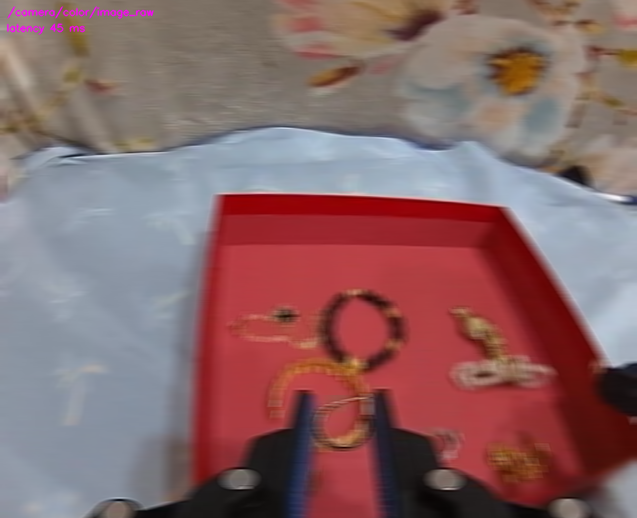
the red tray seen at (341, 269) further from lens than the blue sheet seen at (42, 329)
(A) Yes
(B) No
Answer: A
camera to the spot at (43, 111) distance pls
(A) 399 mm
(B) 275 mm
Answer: A
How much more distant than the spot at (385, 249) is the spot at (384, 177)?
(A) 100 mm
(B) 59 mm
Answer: B
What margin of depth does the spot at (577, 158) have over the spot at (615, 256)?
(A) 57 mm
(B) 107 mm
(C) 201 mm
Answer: B
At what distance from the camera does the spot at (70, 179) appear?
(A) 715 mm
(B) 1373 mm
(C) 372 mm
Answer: C
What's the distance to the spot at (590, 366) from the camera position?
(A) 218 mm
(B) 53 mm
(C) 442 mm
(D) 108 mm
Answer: A
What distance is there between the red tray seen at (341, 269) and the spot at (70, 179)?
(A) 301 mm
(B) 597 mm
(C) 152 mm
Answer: A
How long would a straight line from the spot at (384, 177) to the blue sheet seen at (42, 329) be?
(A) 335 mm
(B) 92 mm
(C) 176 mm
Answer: A
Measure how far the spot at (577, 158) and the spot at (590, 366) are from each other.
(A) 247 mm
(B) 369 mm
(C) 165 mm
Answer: B
